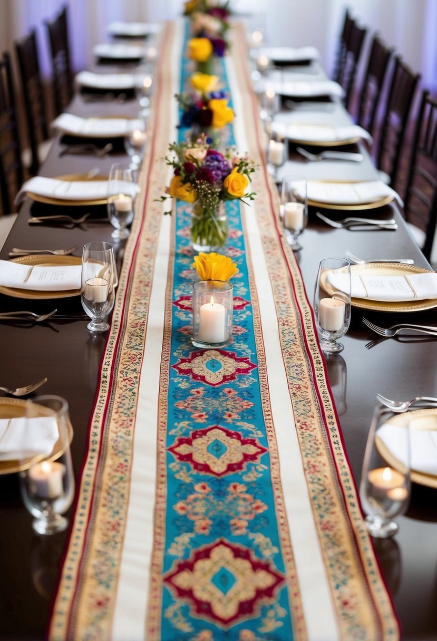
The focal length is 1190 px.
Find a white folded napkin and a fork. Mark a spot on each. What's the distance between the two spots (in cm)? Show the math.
White folded napkin: at (72, 190), depth: about 306.3 cm
Fork: at (358, 222), depth: about 294.0 cm
Difference in the image plane: about 72.9 cm
Depth difference = 306.3 - 294.0 = 12.3 cm
Total distance = sqrt(difference in the image plane^2 + depth difference^2) = sqrt(72.9^2 + 12.3^2) = 73.9 cm
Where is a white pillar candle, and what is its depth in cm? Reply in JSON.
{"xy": [212, 322], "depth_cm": 234.9}
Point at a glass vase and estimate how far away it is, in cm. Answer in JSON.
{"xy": [208, 227], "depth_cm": 273.3}
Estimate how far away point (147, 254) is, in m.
2.785
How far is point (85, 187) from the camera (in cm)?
308.5
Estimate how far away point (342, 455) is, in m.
2.076
